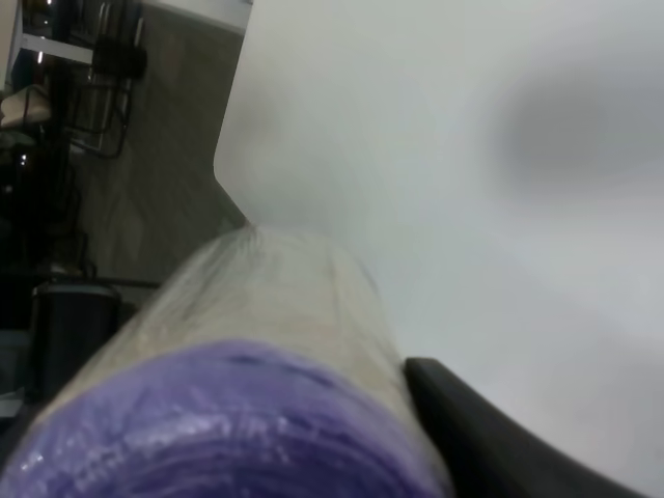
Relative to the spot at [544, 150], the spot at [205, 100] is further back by 183cm.
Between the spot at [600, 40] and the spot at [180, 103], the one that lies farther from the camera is the spot at [180, 103].
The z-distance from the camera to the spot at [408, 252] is 38cm.
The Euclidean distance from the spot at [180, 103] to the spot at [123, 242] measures 79cm.
